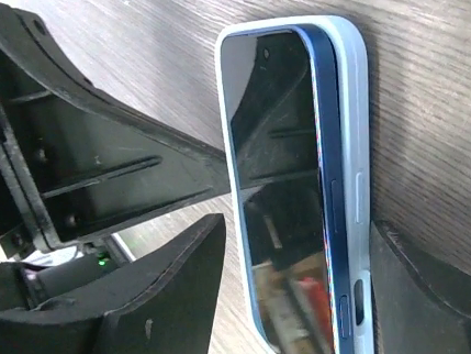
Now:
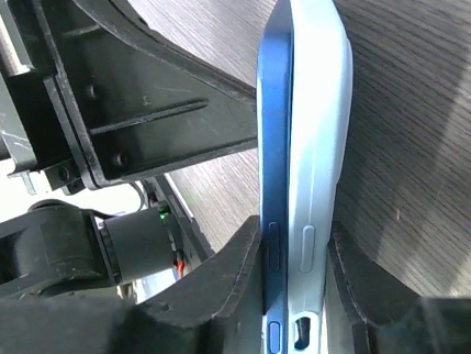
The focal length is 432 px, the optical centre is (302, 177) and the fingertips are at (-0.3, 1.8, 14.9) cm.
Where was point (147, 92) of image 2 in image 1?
[99, 153]
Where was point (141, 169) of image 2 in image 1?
[96, 228]
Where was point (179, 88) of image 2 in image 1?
[132, 147]
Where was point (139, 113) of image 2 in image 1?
[92, 174]
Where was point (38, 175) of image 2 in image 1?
out of view
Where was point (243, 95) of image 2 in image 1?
[195, 150]
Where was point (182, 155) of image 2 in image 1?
[137, 211]
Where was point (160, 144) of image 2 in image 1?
[114, 202]
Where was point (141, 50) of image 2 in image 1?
[93, 113]
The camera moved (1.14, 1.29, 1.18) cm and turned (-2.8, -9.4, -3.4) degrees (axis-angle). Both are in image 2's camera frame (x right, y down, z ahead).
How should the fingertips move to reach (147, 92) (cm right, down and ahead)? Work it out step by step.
Same point in image 1: (99, 153)
Lens distortion: small
Corrected for the turn = (99, 153) rotated by (2.8, 9.4, 3.4) degrees = (182, 124)
Parallax in x = 182 - 147 = 35 px
Pixels from centre = 182 - 302 = -120 px
Depth = (focal length * move right - pixels from centre * move ahead) / parallax = (432 * 1.14 - (-120) * 1.18) / 35 = (492.48 - (-141.6)) / 35 = 634.08 / 35 = 18.1 cm
Right of the camera = (x - centre x) * depth / focal length = (147 - 302) * 18.1 / 432 = -6.5 cm
Down from the camera = (y - centre y) * depth / focal length = (92 - 177) * 18.1 / 432 = -3.6 cm
From the fingertips = (right, down, depth) - fingertips = (-6.5, -3.6, 18.1) - (-0.3, 1.8, 14.9) = (-6.2, -5.4, 3.2) cm
If I closed now, would that point be between the fingertips? no
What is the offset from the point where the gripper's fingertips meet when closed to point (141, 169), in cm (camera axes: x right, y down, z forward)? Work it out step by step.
Same point in image 1: (96, 228)
Lens distortion: small
Corrected for the turn = (96, 228) rotated by (2.8, 9.4, 3.4) degrees = (176, 195)
Parallax in x = 176 - 141 = 35 px
Pixels from centre = 176 - 302 = -126 px
Depth = (focal length * move right - pixels from centre * move ahead) / parallax = (432 * 1.14 - (-126) * 1.18) / 35 = (492.48 - (-148.68)) / 35 = 641.16 / 35 = 18.3 cm
Right of the camera = (x - centre x) * depth / focal length = (141 - 302) * 18.3 / 432 = -6.8 cm
Down from the camera = (y - centre y) * depth / focal length = (169 - 177) * 18.3 / 432 = -0.3 cm
From the fingertips = (right, down, depth) - fingertips = (-6.8, -0.3, 18.3) - (-0.3, 1.8, 14.9) = (-6.5, -2.1, 3.4) cm
If I closed now, would that point be between the fingertips? no
